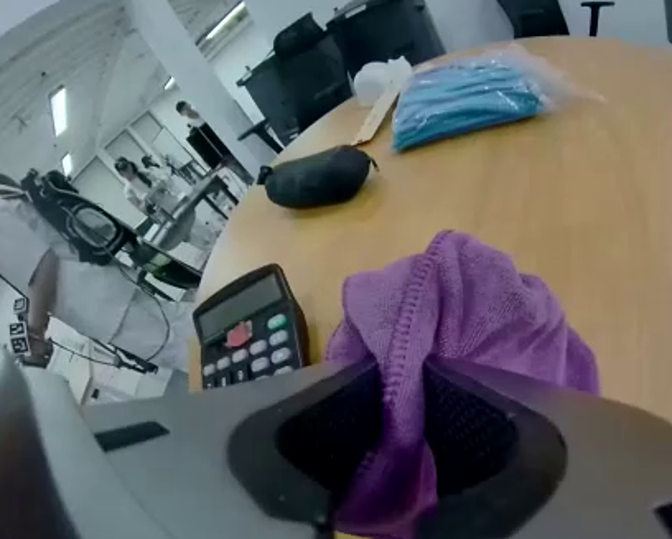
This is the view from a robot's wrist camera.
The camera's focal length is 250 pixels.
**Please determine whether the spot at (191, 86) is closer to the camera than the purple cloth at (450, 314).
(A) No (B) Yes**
(A)

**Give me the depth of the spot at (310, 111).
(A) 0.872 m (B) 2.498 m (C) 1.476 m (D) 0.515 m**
(C)

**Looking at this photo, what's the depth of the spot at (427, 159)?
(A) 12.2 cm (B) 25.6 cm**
(B)

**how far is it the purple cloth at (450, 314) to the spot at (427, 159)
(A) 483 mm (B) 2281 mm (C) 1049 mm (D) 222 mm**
(D)

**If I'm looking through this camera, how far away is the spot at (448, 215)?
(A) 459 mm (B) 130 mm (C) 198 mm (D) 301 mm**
(C)

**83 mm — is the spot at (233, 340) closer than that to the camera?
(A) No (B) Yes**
(A)

